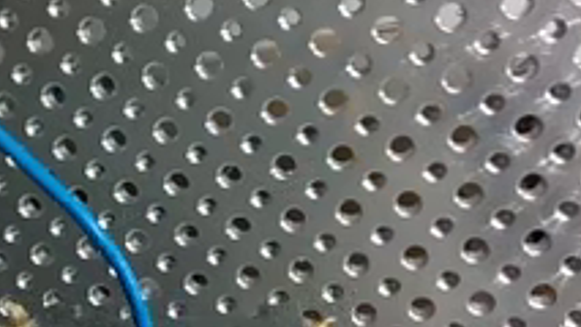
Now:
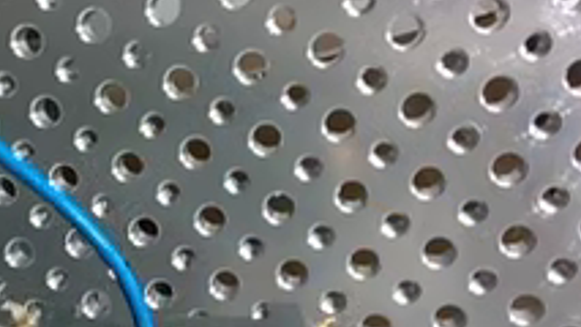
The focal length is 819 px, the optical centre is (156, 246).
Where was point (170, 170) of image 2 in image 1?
[217, 238]
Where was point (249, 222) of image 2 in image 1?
[276, 279]
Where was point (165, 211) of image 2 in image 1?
[212, 268]
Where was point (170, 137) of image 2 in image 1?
[218, 214]
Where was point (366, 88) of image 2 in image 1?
[367, 185]
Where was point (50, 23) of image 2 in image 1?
[130, 127]
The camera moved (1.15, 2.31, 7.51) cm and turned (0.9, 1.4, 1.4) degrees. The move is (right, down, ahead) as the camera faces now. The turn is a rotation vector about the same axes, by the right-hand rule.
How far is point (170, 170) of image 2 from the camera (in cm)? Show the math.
Same point in image 1: (217, 238)
Lens distortion: small
Corrected for the turn = (217, 238) rotated by (-0.9, -1.4, -1.4) degrees = (197, 250)
Parallax in y = 250 - 170 = 80 px
Pixels from centre = 250 - 246 = 4 px
Depth = (focal length × move down - pixels from centre × move ahead) / parallax = (819 × 2.31 - 4 × 7.51) / 80 = (1891.89 - 30.04) / 80 = 1861.85 / 80 = 23.3 cm
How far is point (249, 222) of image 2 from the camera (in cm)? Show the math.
Same point in image 1: (276, 279)
Lens distortion: small
Corrected for the turn = (276, 279) rotated by (-0.9, -1.4, -1.4) degrees = (257, 289)
Parallax in y = 289 - 222 = 67 px
Pixels from centre = 289 - 246 = 43 px
Depth = (focal length × move down - pixels from centre × move ahead) / parallax = (819 × 2.31 - 43 × 7.51) / 67 = (1891.89 - 322.93) / 67 = 1568.96 / 67 = 23.4 cm
